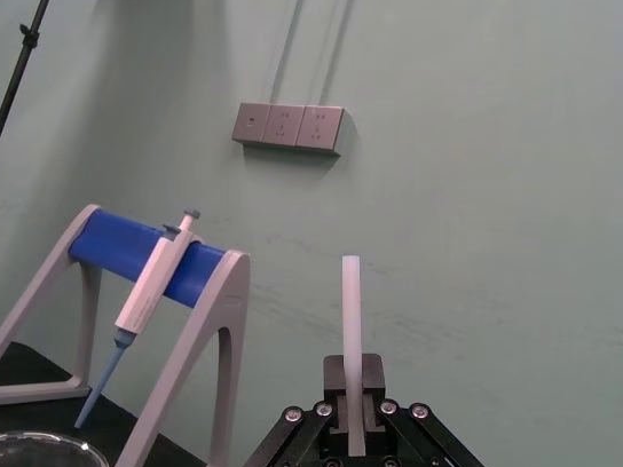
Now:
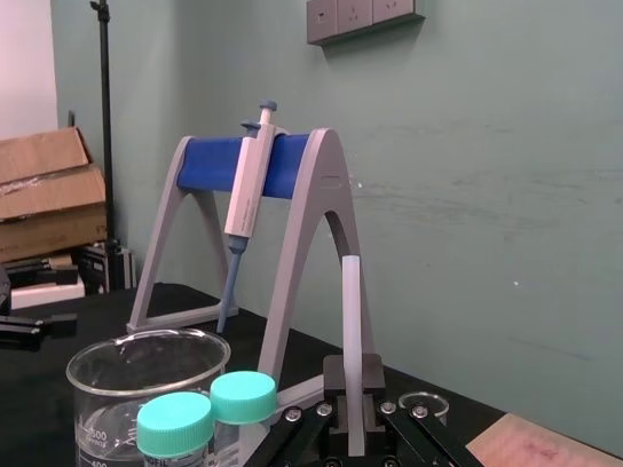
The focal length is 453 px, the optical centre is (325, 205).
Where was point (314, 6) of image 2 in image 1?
[247, 109]
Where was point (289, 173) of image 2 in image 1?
[195, 282]
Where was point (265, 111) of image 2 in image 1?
[187, 217]
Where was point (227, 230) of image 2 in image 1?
[118, 322]
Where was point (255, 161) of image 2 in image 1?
[166, 264]
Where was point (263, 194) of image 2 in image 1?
[164, 294]
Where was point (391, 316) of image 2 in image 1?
[241, 418]
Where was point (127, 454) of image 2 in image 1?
out of view
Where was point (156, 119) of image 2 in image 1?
[45, 149]
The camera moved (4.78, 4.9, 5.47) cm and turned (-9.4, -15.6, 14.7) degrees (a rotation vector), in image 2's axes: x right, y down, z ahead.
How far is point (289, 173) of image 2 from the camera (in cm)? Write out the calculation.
Same point in image 1: (195, 282)
Lens distortion: small
With the camera's turn undone = (195, 282) rotated by (9.4, 15.6, -14.7) degrees = (335, 219)
Disparity in x = 335 - 289 = 46 px
Pixels from centre = 335 - 325 = 10 px
Depth = (focal length * move right - pixels from centre * move ahead) / disparity = (453 * 4.78 - 10 * 5.47) / 46 = (2165.34 - 54.7) / 46 = 2110.64 / 46 = 45.9 cm
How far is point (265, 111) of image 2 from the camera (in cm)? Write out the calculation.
Same point in image 1: (187, 217)
Lens distortion: small
With the camera's turn undone = (187, 217) rotated by (9.4, 15.6, -14.7) degrees = (311, 162)
Disparity in y = 162 - 111 = 51 px
Pixels from centre = 162 - 205 = -43 px
Depth = (focal length * move down - pixels from centre * move ahead) / disparity = (453 * 4.9 - (-43) * 5.47) / 51 = (2219.7 - (-235.21)) / 51 = 2454.91 / 51 = 48.1 cm
